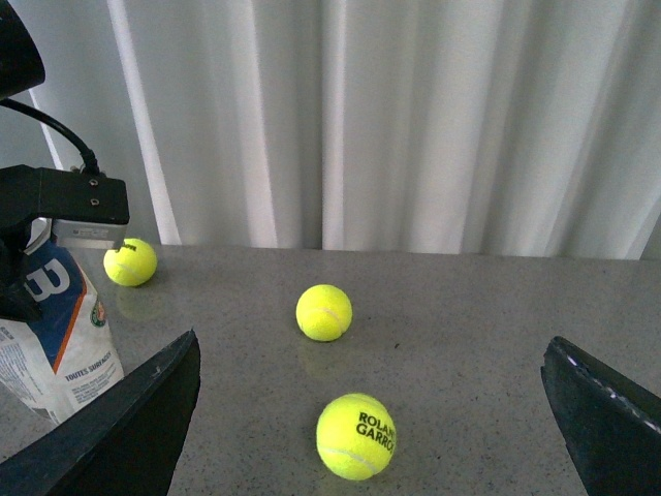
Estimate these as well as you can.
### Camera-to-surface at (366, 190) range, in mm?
660 mm.

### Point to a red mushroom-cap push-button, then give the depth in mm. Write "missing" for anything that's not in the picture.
missing

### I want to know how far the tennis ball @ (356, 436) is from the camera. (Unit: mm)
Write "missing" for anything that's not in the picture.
330 mm.

